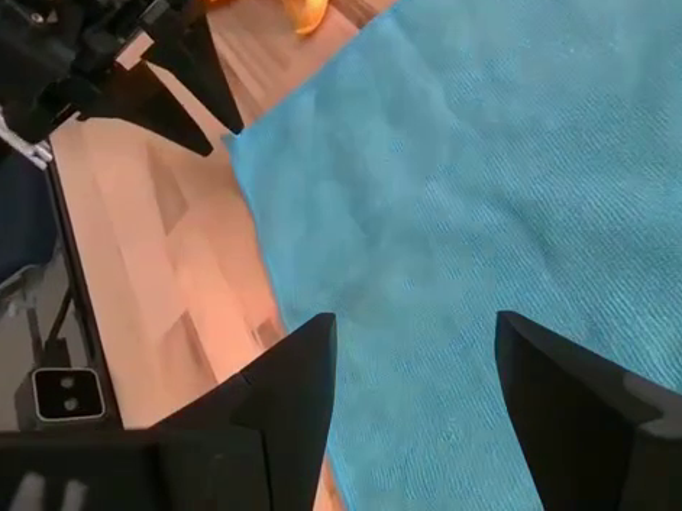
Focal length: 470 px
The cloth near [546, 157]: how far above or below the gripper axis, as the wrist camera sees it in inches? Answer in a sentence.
In the gripper frame, the vertical correction needed to align with the cloth near [546, 157] is 0.8 inches up.

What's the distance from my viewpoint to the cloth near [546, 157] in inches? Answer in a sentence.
Seen from the camera, the cloth near [546, 157] lies at a depth of 8.8 inches.

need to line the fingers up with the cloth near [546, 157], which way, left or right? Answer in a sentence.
Compared with the jaws, the cloth near [546, 157] is off to the right.

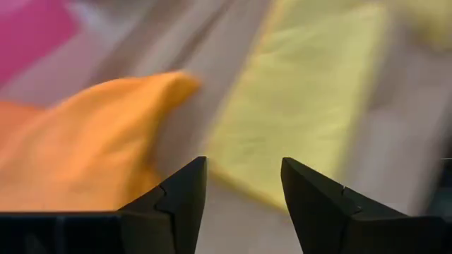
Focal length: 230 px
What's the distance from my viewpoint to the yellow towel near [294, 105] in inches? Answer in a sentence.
Seen from the camera, the yellow towel near [294, 105] lies at a depth of 11.3 inches.

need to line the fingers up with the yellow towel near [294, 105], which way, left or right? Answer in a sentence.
Compared with the jaws, the yellow towel near [294, 105] is off to the right.

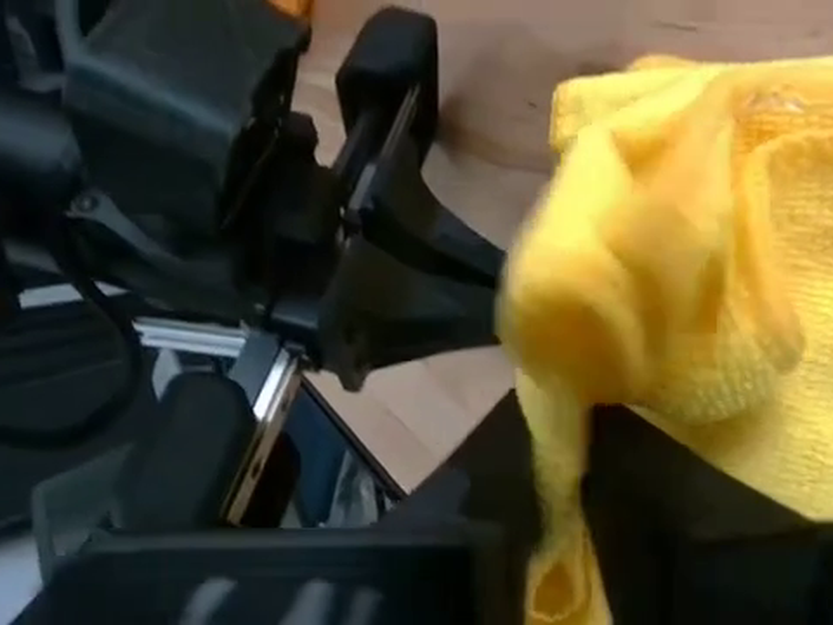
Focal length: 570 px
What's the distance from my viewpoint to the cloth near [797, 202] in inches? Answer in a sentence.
Seen from the camera, the cloth near [797, 202] lies at a depth of 4.1 inches.

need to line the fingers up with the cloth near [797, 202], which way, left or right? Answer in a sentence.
Compared with the jaws, the cloth near [797, 202] is off to the right.

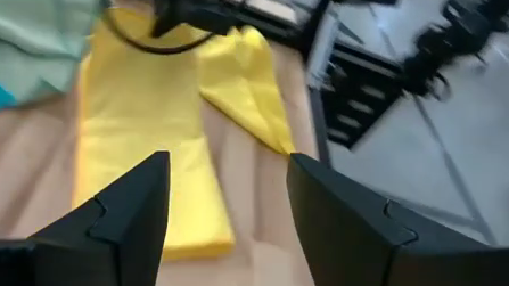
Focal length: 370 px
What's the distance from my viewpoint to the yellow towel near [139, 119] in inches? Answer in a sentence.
Seen from the camera, the yellow towel near [139, 119] lies at a depth of 17.4 inches.

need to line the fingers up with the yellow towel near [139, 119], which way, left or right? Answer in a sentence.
Compared with the jaws, the yellow towel near [139, 119] is off to the left.

